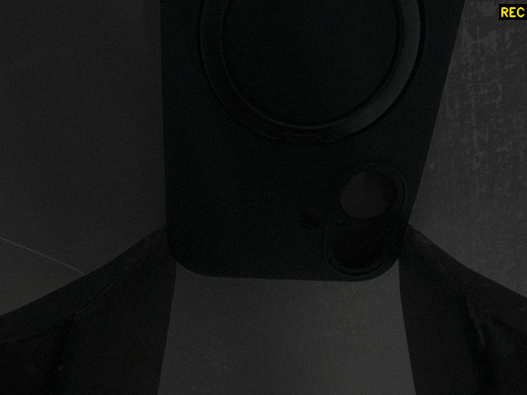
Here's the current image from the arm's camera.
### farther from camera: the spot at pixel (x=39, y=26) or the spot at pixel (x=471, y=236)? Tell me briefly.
The spot at pixel (x=471, y=236), it's more distant.

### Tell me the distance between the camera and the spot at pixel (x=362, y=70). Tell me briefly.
11.7 cm, roughly.

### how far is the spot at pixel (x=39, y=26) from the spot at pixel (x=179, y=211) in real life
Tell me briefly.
Close to 6.2 cm.

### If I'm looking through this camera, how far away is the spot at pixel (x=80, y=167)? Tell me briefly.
I'd say 13.9 cm.

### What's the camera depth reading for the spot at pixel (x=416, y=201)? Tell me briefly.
14.6 cm from the camera.

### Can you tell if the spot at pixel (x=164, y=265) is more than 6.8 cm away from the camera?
Yes.

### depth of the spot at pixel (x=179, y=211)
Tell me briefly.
The depth is 13.9 cm.

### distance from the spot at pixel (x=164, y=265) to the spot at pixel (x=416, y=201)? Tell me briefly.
approx 8.1 cm

